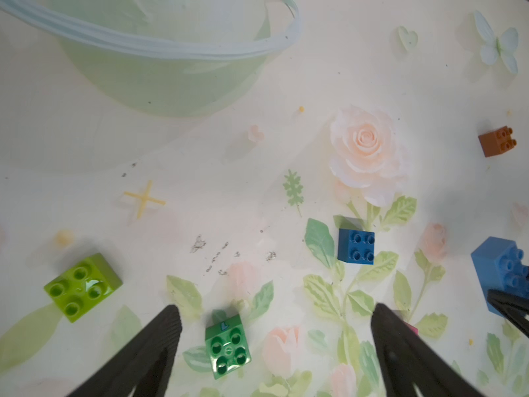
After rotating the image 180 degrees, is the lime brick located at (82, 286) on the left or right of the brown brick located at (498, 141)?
right

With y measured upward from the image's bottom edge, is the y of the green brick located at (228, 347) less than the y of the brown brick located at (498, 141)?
yes

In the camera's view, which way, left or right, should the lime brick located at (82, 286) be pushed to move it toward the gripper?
right

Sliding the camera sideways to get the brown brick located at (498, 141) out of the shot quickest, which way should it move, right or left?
left

